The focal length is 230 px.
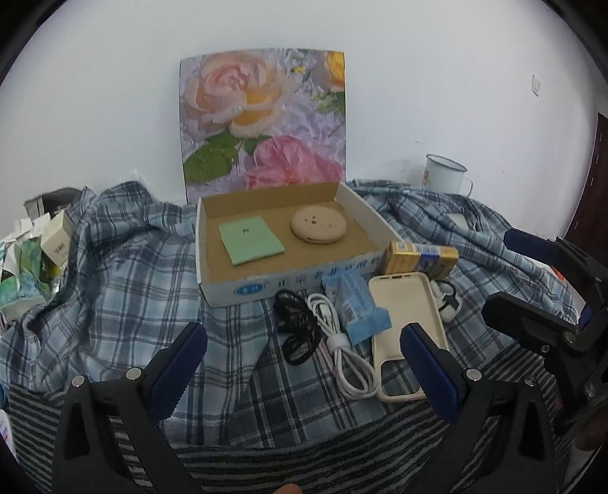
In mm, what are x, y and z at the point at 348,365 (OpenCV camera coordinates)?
(40, 96, 185)

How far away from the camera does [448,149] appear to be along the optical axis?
0.53m

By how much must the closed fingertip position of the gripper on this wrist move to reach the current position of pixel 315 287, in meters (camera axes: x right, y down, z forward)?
(0.014, 0.000, 0.129)

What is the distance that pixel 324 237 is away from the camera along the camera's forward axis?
316 millimetres

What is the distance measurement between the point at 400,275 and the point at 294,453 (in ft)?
0.70

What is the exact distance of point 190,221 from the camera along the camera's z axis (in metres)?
0.33

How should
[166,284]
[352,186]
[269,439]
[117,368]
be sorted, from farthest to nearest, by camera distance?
[352,186] > [166,284] > [117,368] > [269,439]

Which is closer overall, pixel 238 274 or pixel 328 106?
pixel 238 274

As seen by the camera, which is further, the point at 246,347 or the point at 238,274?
the point at 238,274

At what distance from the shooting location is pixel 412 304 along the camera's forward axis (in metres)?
0.22

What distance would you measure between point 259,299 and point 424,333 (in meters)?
0.18

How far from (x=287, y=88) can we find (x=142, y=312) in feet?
1.34

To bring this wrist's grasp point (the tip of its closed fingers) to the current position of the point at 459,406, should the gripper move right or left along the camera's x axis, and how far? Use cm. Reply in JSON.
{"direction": "right", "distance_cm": 5.0}

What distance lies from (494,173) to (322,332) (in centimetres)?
90.5

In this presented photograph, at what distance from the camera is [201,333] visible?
0.10m

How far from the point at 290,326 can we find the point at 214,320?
7.8 cm

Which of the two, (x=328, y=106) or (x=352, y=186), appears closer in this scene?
(x=328, y=106)

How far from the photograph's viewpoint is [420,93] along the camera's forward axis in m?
0.41

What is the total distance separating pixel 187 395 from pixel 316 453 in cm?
11.5

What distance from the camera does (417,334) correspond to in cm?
9.1

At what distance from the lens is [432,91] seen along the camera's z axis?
0.41m

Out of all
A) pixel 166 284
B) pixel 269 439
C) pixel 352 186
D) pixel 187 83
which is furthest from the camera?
pixel 352 186

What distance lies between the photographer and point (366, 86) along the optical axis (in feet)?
1.26

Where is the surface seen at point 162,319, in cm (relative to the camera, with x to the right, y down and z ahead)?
(-15.6, 7.1, 21.9)

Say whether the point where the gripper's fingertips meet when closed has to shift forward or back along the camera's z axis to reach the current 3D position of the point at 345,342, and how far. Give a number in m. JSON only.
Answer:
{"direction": "forward", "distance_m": 0.062}

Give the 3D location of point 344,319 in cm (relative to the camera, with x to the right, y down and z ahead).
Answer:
(3.7, 5.8, 20.3)

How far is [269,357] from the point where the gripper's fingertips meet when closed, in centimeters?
9.1
